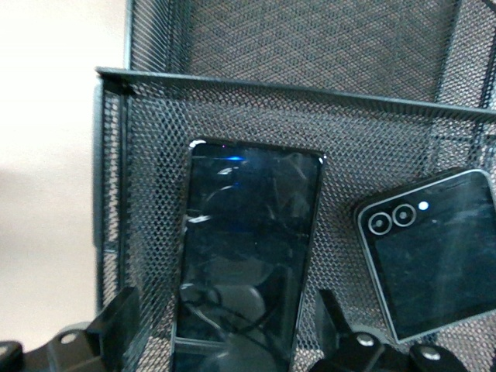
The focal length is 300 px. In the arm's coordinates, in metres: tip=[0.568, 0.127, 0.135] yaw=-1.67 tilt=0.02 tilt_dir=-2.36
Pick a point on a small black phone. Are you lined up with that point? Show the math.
Small black phone: at (438, 253)
Going straight down, the gripper lands at: (230, 294)
Error right in the picture: about 0.111 m
Error up in the picture: about 0.024 m
Picture right, in the arm's axes = (cos(yaw), sin(yaw)) = (cos(-1.67), sin(-1.67)) = (-0.099, -0.995)
Picture up, in the arm's axes = (-sin(yaw), cos(yaw)) = (0.995, -0.099)
Move = error right * picture right + error up * picture up = 0.111 * (-0.099, -0.995) + 0.024 * (0.995, -0.099) = (0.013, -0.113) m
New position = tip + move = (0.568, 0.127) + (0.013, -0.113) = (0.581, 0.014) m
Length of the move = sqrt(0.013^2 + (-0.113)^2) = 0.114 m
Lined up (within 0.02 m)? 0.114 >= 0.02, so no
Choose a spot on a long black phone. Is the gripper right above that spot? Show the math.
Long black phone: at (248, 263)
Going straight down, the gripper lands at: (230, 294)
Error right in the picture: about 0.010 m
Error up in the picture: about 0.018 m
Picture right, in the arm's axes = (cos(yaw), sin(yaw)) = (cos(-1.67), sin(-1.67)) = (-0.099, -0.995)
Picture up, in the arm's axes = (-sin(yaw), cos(yaw)) = (0.995, -0.099)
Move = error right * picture right + error up * picture up = 0.010 * (-0.099, -0.995) + 0.018 * (0.995, -0.099) = (0.017, -0.012) m
New position = tip + move = (0.568, 0.127) + (0.017, -0.012) = (0.585, 0.115) m
Length of the move = sqrt(0.017^2 + (-0.012)^2) = 0.021 m
Lined up (within 0.02 m)? 0.021 >= 0.02, so no
